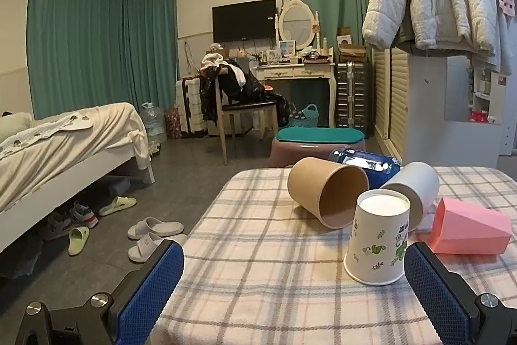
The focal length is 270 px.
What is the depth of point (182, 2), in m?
2.680
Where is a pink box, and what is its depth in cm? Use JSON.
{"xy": [462, 227], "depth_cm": 25.0}
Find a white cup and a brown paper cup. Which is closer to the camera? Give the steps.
White cup: at (380, 227), depth ≈ 23.4 cm
Brown paper cup: at (319, 187), depth ≈ 32.5 cm
Depths: 23.4 < 32.5
Answer: white cup
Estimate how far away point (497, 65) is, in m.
1.002
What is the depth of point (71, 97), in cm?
228.8
